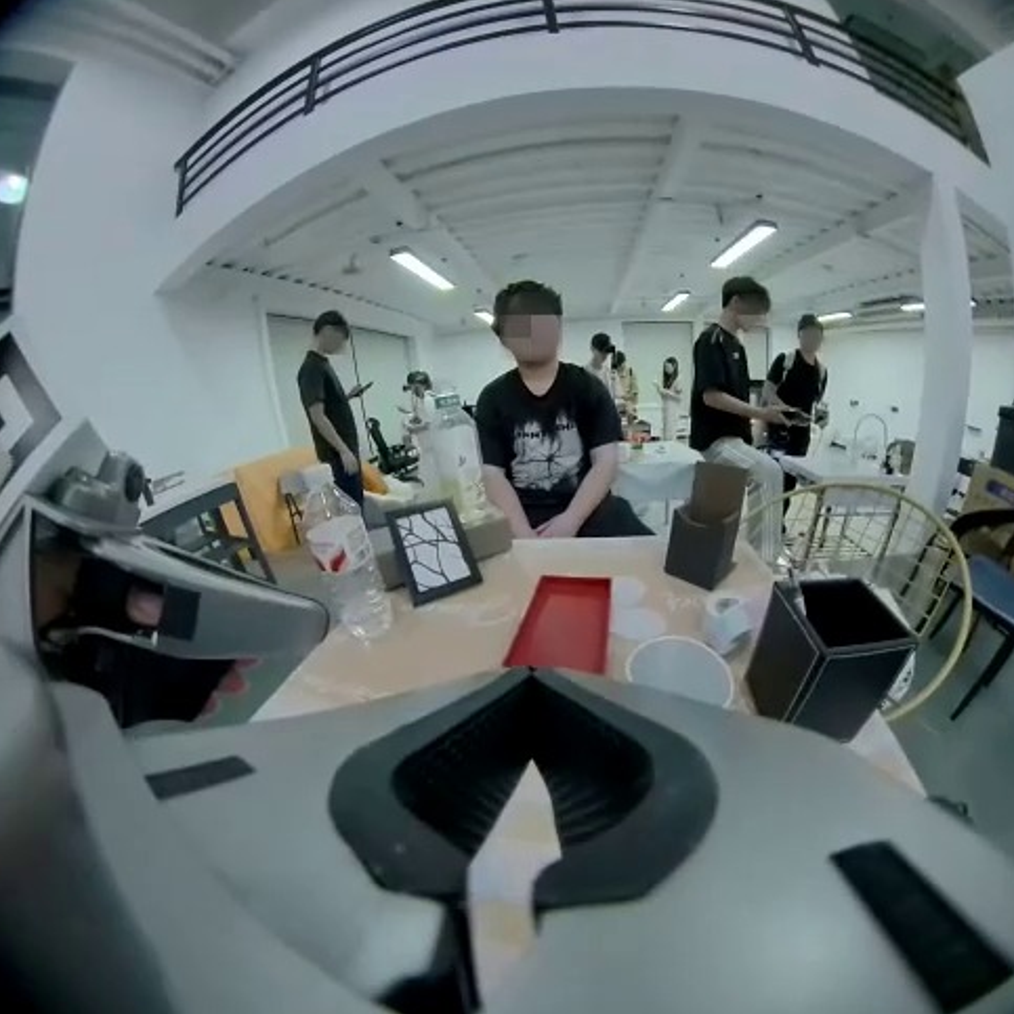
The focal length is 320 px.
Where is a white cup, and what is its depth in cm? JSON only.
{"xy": [683, 672], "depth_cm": 21.2}
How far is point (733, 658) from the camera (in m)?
0.28
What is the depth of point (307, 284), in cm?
266.0
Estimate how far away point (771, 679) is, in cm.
20.3
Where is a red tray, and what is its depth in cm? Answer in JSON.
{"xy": [563, 622], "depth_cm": 36.8}
